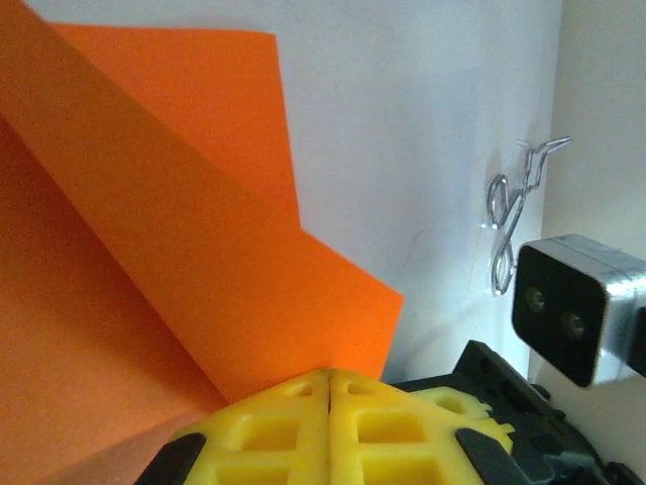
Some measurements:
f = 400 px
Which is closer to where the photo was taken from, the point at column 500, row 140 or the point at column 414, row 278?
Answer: point at column 414, row 278
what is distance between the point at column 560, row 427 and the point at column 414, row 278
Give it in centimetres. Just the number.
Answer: 8.6
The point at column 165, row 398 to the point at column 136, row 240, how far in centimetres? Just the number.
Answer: 4.5
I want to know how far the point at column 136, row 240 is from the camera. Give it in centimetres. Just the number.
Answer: 6.6
